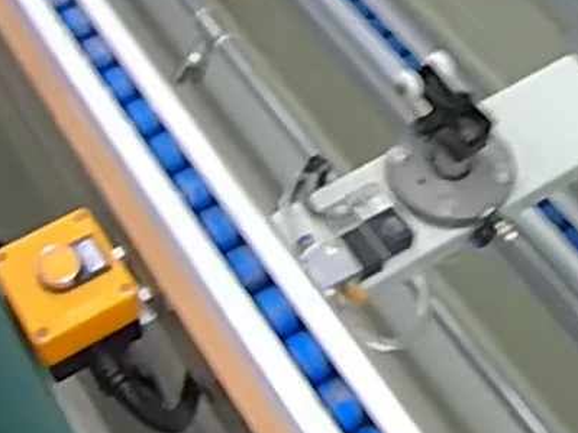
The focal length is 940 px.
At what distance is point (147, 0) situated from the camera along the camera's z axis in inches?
60.67

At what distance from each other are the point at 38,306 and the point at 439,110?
334mm

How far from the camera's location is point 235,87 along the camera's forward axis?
133.0 centimetres

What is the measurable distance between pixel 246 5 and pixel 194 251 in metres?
1.30

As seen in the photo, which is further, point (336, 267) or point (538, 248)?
point (538, 248)

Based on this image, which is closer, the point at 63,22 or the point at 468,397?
the point at 63,22

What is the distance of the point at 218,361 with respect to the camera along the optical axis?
0.61 m

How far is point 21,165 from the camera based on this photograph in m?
1.69

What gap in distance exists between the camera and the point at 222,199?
66.2cm

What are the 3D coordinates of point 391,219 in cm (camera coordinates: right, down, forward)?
(8.0, 0.2, 73.5)

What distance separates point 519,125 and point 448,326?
30.8 centimetres

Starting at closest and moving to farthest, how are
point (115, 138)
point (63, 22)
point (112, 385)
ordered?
1. point (112, 385)
2. point (115, 138)
3. point (63, 22)

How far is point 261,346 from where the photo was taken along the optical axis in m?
0.61

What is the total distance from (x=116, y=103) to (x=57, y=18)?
10.4 cm

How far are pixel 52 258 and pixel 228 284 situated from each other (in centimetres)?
11.8

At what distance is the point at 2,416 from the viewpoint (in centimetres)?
58.0

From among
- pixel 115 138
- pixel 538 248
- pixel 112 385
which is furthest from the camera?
pixel 538 248

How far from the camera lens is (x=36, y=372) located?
1.967ft

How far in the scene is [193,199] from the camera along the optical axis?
659 mm

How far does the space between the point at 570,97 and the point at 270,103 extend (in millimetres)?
539

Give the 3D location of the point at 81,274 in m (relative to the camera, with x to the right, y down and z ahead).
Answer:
(-0.131, 0.037, 0.586)

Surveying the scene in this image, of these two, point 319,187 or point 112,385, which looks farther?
point 319,187

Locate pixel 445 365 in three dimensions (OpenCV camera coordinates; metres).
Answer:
(0.177, 0.169, 1.068)
